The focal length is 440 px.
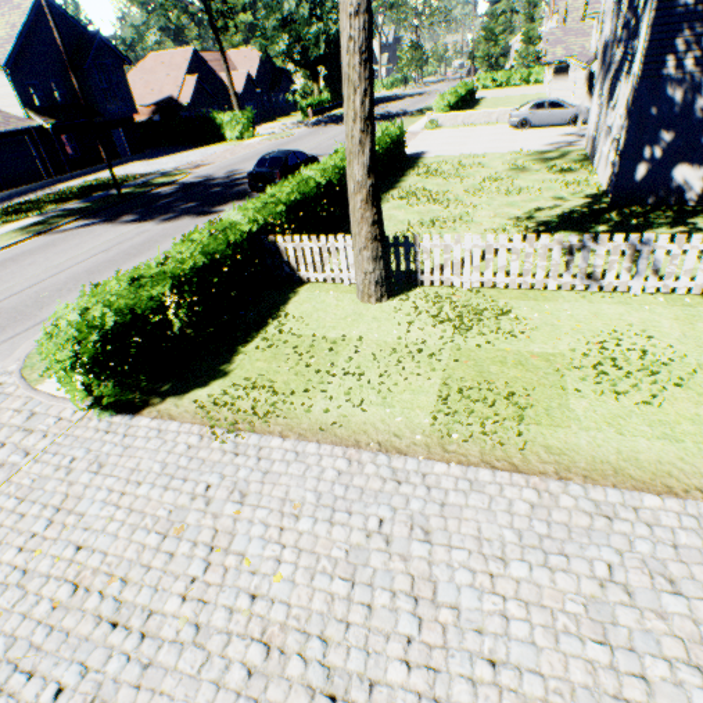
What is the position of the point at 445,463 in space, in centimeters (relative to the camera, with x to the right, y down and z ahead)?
(130, 154, 604)

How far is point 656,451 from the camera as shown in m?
5.76

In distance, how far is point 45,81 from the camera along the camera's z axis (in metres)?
32.7

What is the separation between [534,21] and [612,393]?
8251 cm

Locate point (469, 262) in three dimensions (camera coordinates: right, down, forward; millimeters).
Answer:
(2696, -2013, 10031)

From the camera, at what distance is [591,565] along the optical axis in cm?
463

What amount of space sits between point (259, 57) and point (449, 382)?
197 feet

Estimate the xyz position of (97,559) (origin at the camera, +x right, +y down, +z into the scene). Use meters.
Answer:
(-3.08, 2.54, 5.48)

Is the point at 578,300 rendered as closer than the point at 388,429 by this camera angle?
No

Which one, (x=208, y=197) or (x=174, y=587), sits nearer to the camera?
(x=174, y=587)

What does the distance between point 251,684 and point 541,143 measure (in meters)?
27.1

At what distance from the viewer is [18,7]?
31517 millimetres

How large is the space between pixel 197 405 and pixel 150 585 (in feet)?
10.8

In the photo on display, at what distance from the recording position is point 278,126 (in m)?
47.7

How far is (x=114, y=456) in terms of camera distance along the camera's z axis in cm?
700

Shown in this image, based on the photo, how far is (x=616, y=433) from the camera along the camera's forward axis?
611 centimetres

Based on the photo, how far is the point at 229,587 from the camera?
4.96m

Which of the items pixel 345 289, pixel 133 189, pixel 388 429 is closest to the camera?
pixel 388 429

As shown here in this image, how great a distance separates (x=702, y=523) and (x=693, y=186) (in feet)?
41.2

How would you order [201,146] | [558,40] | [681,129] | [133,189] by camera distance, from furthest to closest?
[201,146] → [558,40] → [133,189] → [681,129]

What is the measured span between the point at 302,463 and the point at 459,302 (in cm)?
532

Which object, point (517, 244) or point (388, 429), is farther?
point (517, 244)

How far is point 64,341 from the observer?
23.5 ft
